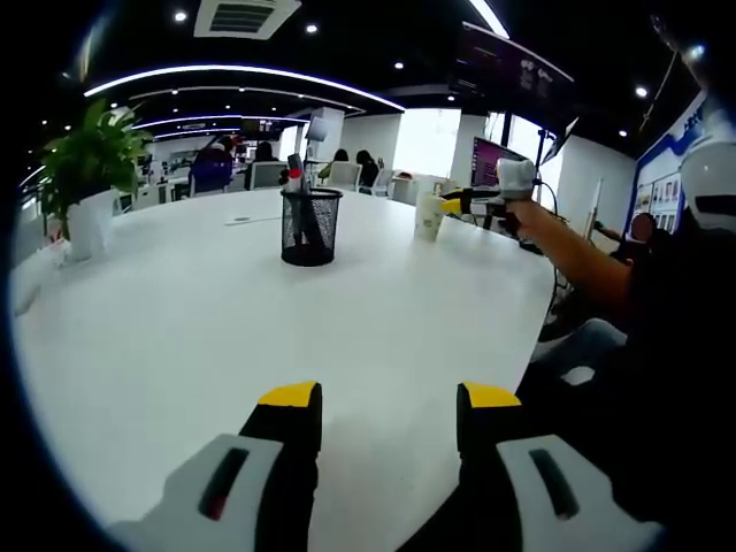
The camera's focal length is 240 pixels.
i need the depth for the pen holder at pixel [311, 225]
Approximately 307mm.
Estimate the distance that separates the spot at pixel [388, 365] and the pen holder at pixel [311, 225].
Approximately 209mm.
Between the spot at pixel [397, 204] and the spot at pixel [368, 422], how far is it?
Approximately 993mm.
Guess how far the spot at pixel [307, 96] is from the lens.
Approximately 4246mm.
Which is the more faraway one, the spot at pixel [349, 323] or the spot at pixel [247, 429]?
The spot at pixel [349, 323].
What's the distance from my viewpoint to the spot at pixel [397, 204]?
Approximately 1031mm.
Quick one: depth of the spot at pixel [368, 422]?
Approximately 136mm.
